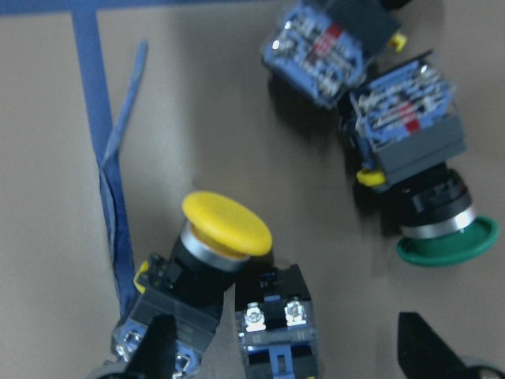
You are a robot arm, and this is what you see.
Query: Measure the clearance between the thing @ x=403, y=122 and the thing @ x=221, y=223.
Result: approx. 1.6 inches
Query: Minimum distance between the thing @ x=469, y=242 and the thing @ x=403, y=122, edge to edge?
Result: approx. 1.0 inches
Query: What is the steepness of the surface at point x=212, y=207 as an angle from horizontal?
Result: approx. 82°
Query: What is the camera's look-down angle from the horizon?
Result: approx. 79°
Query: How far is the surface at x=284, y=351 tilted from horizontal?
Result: approx. 10°
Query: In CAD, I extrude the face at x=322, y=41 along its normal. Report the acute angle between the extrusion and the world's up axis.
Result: approx. 4°
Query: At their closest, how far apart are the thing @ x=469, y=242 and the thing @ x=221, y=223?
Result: approx. 2.2 inches
